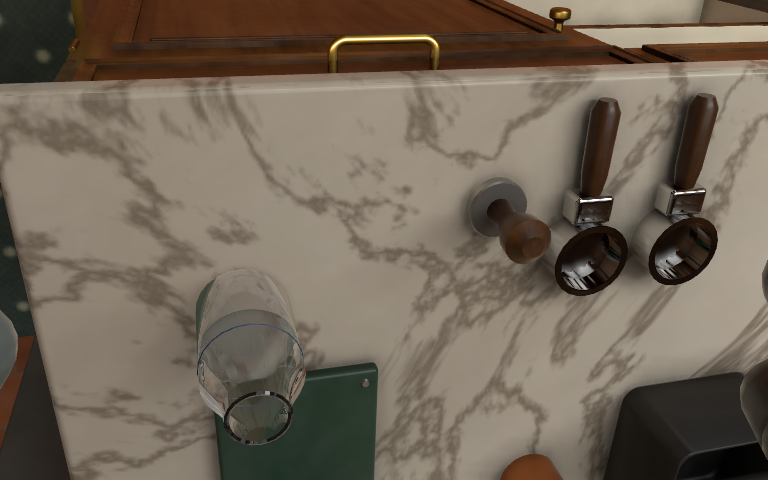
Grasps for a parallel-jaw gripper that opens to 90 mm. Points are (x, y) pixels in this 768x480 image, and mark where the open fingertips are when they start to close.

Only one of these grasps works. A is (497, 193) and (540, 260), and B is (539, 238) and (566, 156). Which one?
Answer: A

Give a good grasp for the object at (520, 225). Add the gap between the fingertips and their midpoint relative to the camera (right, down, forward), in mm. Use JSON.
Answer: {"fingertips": [[487, 253], [543, 203]], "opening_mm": 63, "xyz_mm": [112, -10, 602]}

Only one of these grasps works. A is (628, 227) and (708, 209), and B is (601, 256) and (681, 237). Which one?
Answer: A

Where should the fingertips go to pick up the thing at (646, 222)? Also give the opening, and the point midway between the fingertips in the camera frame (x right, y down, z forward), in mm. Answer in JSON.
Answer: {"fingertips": [[650, 190], [703, 184]], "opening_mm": 59, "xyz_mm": [286, -51, 685]}

